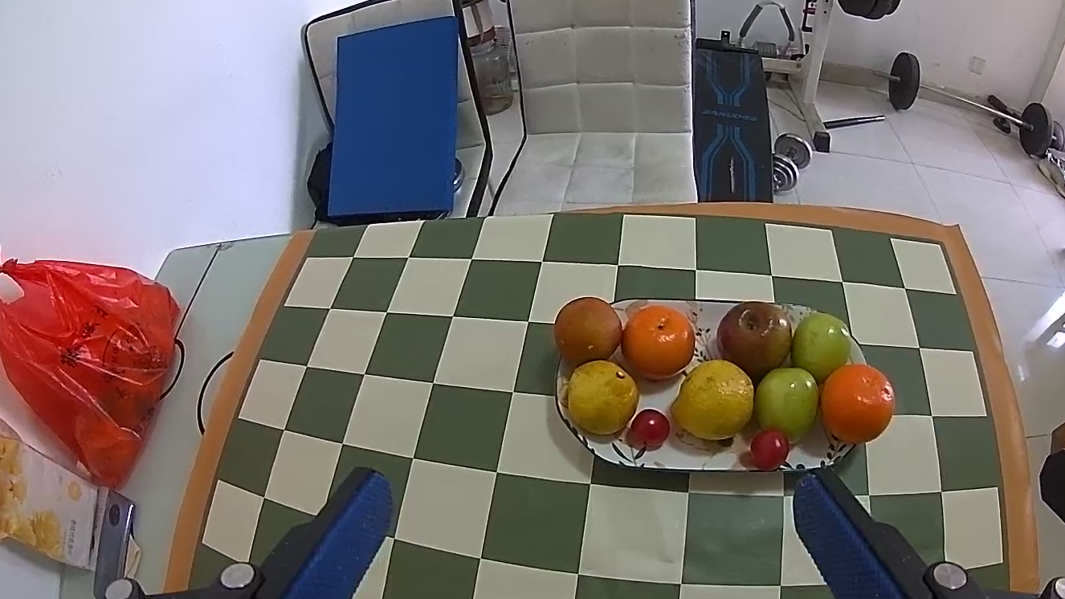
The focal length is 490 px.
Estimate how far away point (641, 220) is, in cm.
52.8
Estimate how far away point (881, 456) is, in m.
0.366
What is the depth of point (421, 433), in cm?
41.6
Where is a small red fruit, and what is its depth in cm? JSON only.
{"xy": [771, 446], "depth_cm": 33.6}
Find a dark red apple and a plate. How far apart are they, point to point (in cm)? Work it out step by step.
Dark red apple: pixel (753, 334), depth ≈ 37.3 cm
Plate: pixel (682, 454), depth ≈ 37.5 cm
Difference across the image ≈ 11.0 cm
Depth difference = 37.5 - 37.3 = 0.2 cm
Distance = √(difference across the image² + depth difference²) = √(11.0² + 0.2²) = 11.0 cm
